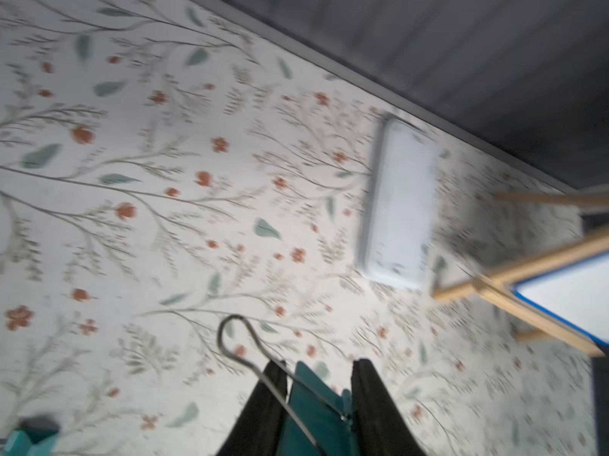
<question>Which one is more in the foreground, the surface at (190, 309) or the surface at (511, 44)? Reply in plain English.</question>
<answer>The surface at (190, 309) is nearer.</answer>
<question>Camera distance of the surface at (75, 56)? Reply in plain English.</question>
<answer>That's 9.8 inches.</answer>
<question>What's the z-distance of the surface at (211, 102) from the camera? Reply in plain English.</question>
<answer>About 11.2 inches.</answer>
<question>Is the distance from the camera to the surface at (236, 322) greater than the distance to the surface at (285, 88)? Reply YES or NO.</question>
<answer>NO</answer>
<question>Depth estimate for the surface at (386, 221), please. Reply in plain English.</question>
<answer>Around 12.0 inches.</answer>
